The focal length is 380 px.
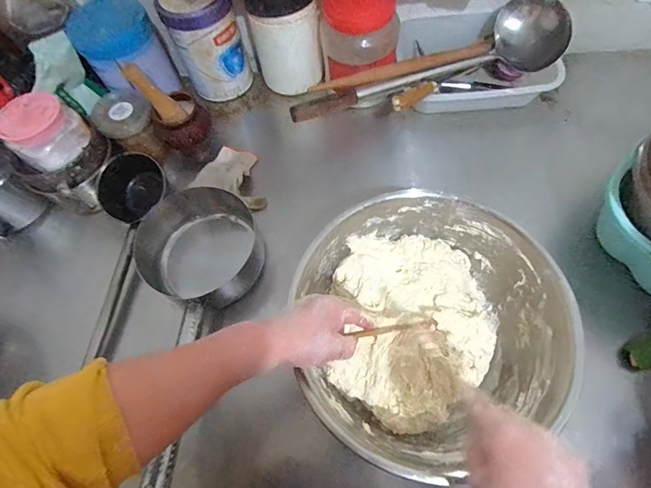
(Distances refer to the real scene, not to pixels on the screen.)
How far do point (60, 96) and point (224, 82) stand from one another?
28.0 cm

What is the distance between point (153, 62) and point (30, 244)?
0.418m

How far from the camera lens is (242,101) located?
0.788 meters

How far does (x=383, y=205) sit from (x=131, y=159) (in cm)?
45.0

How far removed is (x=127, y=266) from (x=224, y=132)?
1.130 feet

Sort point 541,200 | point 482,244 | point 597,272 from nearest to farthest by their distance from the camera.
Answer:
point 482,244
point 597,272
point 541,200

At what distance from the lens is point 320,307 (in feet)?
1.224

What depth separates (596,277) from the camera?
23.34 inches

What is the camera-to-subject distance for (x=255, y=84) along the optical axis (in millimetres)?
796

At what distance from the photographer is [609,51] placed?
801 millimetres

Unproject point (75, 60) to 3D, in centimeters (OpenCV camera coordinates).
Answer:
(-42.0, -31.0, 63.5)

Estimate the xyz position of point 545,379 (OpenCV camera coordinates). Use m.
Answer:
(0.258, 0.159, 0.442)

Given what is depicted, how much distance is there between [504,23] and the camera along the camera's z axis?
68.4cm

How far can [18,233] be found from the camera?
0.711 m

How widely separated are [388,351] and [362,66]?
1.585 feet

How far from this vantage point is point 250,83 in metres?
0.811

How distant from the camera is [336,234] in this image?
51.7cm

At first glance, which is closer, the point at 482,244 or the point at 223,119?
the point at 482,244

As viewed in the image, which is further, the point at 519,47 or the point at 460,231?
the point at 519,47

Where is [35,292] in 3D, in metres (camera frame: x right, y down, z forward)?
(-0.556, 0.092, 0.739)

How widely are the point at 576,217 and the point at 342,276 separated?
1.438 ft

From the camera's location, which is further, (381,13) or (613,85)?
(613,85)

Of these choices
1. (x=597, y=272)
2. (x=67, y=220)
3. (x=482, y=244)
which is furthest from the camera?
(x=67, y=220)
